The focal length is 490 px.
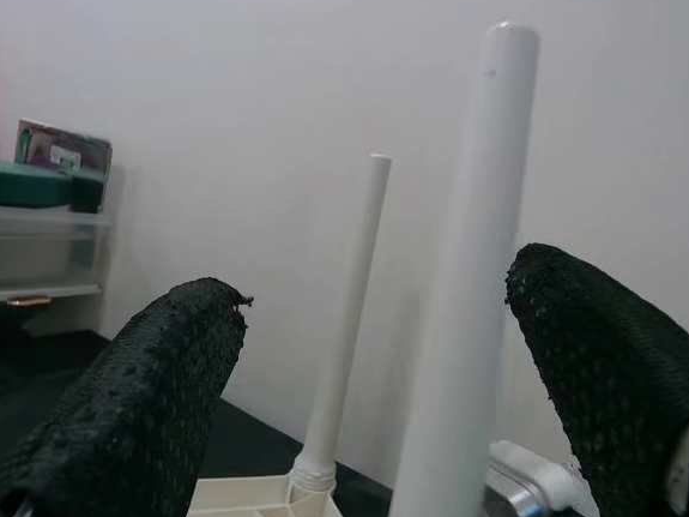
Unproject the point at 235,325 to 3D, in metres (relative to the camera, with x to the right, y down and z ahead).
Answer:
(-0.021, 0.013, 0.095)

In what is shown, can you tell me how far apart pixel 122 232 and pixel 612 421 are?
0.975 metres

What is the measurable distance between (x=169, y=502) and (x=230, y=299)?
36 millimetres

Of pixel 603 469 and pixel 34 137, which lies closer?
pixel 603 469

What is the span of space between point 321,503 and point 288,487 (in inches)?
1.69

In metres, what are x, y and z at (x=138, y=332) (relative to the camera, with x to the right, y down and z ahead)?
(-0.031, 0.011, 0.073)

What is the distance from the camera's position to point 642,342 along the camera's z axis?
0.066 metres

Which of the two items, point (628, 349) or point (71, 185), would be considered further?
point (71, 185)

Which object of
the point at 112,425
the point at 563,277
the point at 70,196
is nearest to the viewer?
the point at 112,425

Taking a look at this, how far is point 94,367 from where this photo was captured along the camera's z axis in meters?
0.067

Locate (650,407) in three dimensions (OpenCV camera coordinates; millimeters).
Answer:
(39, 19, 62)

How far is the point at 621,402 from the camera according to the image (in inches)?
2.62

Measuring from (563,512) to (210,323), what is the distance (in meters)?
0.194

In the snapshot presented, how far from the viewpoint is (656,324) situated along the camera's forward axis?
6.9cm

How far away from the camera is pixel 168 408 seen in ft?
0.217

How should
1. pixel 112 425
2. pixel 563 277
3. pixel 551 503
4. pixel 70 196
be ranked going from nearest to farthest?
pixel 112 425
pixel 563 277
pixel 551 503
pixel 70 196

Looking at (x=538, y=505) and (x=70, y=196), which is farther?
(x=70, y=196)

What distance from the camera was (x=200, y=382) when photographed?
0.078 m

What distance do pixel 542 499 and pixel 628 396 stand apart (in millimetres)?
170

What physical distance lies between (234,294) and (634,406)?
0.069 metres

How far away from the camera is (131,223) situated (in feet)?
2.993

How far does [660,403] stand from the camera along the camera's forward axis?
0.061 m

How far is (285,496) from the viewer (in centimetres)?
55.6
